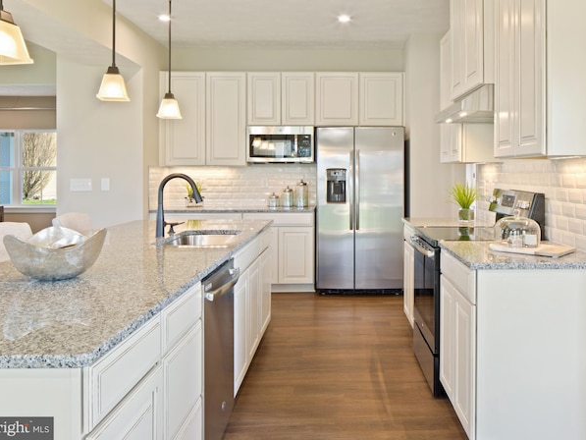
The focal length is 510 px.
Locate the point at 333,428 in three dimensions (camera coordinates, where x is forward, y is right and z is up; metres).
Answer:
(2.51, 0.20, -1.03)

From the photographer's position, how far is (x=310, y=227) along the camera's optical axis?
18.1 feet

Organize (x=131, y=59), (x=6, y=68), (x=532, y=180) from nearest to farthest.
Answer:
(x=532, y=180) → (x=131, y=59) → (x=6, y=68)

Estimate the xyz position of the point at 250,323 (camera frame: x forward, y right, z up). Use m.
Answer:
(3.11, -0.26, -0.63)

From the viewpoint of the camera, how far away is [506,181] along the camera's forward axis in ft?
11.9

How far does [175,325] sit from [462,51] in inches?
104

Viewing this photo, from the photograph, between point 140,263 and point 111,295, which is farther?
point 140,263

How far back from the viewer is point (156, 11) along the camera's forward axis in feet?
14.9

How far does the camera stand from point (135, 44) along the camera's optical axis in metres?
4.93

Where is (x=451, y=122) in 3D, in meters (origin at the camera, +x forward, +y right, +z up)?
(3.52, 1.10, 0.68)

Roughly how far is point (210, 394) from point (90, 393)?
1.12 meters

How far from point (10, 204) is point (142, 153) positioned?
379 cm

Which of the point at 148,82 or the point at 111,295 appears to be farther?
the point at 148,82

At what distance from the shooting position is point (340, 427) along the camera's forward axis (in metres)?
2.52

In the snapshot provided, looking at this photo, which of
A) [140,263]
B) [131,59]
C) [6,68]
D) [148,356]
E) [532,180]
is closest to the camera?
[148,356]

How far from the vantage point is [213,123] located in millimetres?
5670

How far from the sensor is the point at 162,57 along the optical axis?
18.9 ft

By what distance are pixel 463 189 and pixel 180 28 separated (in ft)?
10.5

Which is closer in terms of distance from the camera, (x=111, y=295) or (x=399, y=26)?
(x=111, y=295)

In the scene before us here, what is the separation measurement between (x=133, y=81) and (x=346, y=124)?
2.27 meters

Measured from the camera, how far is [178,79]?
18.5 feet

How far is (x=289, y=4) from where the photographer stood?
4.38 metres

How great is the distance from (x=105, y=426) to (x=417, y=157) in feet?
15.5
